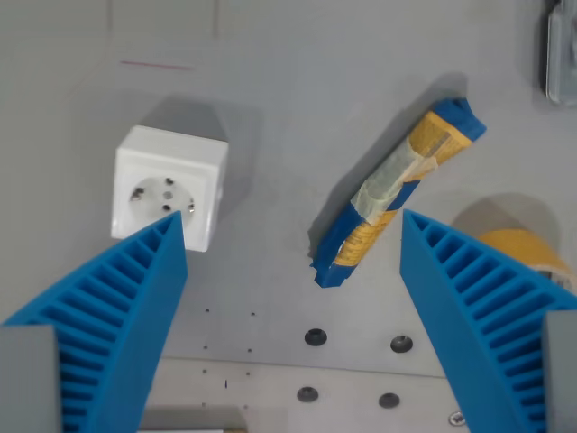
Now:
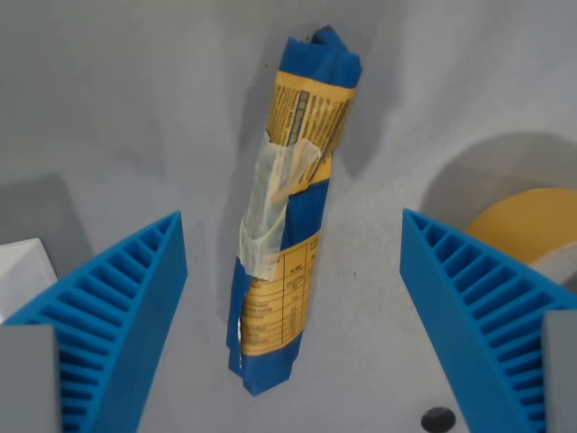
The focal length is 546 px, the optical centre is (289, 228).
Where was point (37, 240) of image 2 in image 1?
[227, 144]
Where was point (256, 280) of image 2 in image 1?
[364, 222]
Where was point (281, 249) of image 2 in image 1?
[386, 210]
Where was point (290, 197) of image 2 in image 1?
[404, 183]
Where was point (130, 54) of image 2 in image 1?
[347, 61]
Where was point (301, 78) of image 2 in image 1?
[449, 124]
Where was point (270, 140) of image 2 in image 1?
[413, 149]
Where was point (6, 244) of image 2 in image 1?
[206, 137]
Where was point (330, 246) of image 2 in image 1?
[396, 218]
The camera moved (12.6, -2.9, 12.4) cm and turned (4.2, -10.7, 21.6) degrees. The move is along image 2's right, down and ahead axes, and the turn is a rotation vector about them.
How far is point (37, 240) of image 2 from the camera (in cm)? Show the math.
Match in image 1: (227, 144)
Lens distortion: small
With the camera's turn undone = (227, 144) rotated by (-4.2, 10.7, -21.6) degrees = (308, 194)
Shift in x = 308 - 37 = 271 px
Pixels from centre = 308 - 289 = 19 px
Depth = (focal length * move right - pixels from centre * move ahead) / shift = (546 * 12.6 - 19 * 12.4) / 271 = (6879.6 - 235.6) / 271 = 6644 / 271 = 24.5 cm
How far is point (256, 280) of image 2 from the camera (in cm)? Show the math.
Match in image 1: (364, 222)
Lens distortion: small
With the camera's turn undone = (364, 222) rotated by (-4.2, 10.7, -21.6) degrees = (469, 214)
Shift in x = 469 - 256 = 213 px
Pixels from centre = 469 - 289 = 180 px
Depth = (focal length * move right - pixels from centre * move ahead) / shift = (546 * 12.6 - 180 * 12.4) / 213 = (6879.6 - 2232) / 213 = 4647.6 / 213 = 21.8 cm
